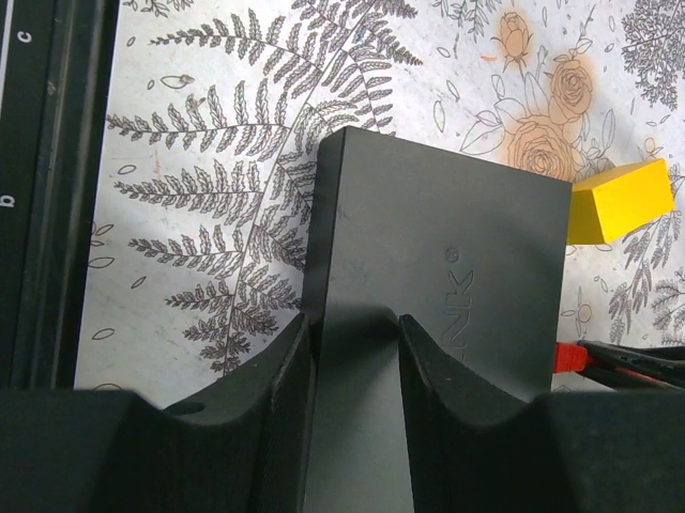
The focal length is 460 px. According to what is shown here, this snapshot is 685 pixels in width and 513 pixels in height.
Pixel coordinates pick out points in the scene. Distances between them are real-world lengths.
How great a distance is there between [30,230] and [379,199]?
9.1cm

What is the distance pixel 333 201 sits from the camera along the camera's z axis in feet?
0.469

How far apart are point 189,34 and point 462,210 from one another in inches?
4.16

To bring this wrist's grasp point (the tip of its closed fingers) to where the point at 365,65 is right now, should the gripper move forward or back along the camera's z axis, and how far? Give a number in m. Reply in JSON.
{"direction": "forward", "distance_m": 0.023}

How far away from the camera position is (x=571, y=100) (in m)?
0.211

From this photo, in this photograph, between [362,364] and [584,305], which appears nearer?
[362,364]

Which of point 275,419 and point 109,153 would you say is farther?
point 109,153

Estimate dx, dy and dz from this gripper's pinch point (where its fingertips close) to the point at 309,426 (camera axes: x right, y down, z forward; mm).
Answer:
(-15, 30, -14)

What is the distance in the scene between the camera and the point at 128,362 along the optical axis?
144mm

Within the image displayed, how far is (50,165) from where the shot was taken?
0.341 feet

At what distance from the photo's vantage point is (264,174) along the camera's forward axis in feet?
0.521

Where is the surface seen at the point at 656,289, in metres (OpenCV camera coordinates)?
(0.169, 0.018, 0.237)

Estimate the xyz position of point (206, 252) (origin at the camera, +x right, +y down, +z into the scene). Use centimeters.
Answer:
(-4.4, -0.1, 15.2)

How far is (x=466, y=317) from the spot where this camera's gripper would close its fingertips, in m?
0.039

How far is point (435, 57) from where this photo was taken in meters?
0.183

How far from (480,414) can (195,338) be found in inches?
4.22

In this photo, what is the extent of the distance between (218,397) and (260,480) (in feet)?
0.062

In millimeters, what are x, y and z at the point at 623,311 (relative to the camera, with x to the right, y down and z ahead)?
(145, 28, 228)

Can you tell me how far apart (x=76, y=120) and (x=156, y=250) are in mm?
51

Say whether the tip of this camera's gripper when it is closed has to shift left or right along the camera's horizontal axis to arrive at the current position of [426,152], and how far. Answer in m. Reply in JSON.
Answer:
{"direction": "right", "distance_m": 0.023}

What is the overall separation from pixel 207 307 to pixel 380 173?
0.071 m

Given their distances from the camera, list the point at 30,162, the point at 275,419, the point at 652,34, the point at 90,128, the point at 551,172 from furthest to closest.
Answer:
1. the point at 652,34
2. the point at 551,172
3. the point at 90,128
4. the point at 30,162
5. the point at 275,419

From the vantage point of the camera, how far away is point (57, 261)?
4.09 inches

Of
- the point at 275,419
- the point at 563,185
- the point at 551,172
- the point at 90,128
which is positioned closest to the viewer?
the point at 275,419

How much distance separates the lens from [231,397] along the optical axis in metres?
0.082

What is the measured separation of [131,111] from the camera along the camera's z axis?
0.143 metres

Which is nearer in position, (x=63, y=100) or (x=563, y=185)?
(x=63, y=100)
